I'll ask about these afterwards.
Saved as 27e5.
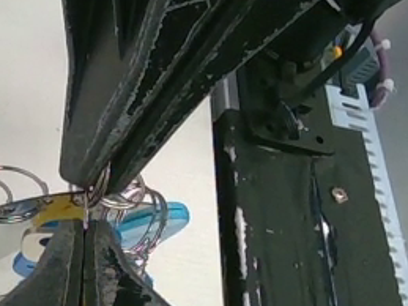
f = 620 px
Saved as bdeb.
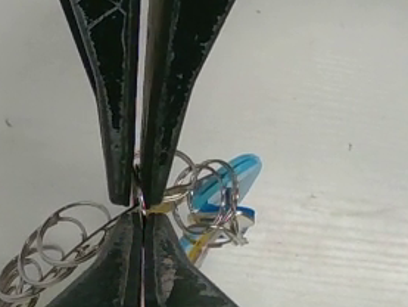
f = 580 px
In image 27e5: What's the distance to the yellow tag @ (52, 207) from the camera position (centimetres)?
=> 14.8 centimetres
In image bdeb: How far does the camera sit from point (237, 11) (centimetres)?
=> 37.9 centimetres
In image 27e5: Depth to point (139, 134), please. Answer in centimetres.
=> 13.2 centimetres
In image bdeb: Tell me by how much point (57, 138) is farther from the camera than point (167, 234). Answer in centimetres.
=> 21.4 centimetres
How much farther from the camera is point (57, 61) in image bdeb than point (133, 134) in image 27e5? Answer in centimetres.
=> 22.3 centimetres
